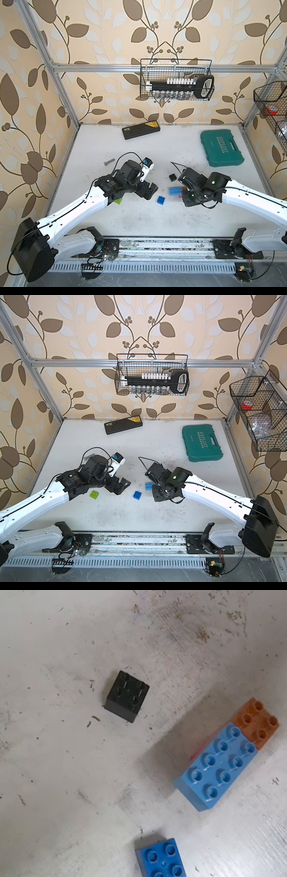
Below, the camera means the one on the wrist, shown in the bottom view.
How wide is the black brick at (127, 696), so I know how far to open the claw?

3.1 cm

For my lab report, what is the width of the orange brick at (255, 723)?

3.2 cm

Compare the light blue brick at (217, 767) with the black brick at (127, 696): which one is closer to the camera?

the light blue brick

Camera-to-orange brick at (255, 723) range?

23.4 cm

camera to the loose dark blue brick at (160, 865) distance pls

23.3 cm

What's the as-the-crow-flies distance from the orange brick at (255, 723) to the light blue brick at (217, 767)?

5.3 cm

